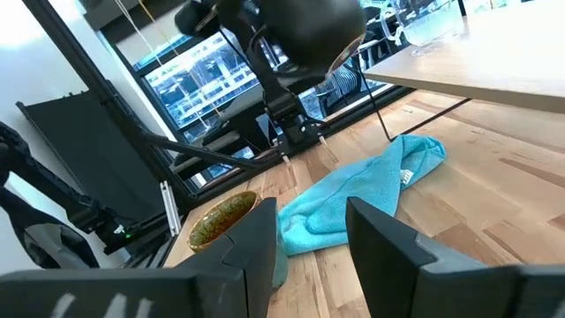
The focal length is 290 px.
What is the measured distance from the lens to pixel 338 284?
32.3 centimetres

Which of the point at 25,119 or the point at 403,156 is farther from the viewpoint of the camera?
the point at 25,119

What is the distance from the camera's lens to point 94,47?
3.19 metres

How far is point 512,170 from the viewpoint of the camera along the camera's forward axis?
1.128 ft

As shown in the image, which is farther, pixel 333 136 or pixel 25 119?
pixel 25 119

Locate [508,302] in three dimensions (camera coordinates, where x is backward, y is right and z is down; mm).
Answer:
(-39, 31, 20)

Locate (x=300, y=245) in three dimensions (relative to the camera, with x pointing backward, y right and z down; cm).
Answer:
(-40.0, 1.8, 12.0)

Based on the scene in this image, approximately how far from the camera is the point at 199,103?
3.55m

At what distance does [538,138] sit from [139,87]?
3777 mm

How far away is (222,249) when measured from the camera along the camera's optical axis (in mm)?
65

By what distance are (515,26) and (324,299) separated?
14.85 inches

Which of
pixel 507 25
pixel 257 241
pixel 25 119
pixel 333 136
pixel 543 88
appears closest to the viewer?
pixel 257 241

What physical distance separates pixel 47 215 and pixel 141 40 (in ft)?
6.88

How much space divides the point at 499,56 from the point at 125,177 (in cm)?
326.0

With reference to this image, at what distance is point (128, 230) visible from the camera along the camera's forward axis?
0.83m

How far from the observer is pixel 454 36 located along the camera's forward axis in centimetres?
41.5

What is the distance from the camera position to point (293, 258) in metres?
0.40
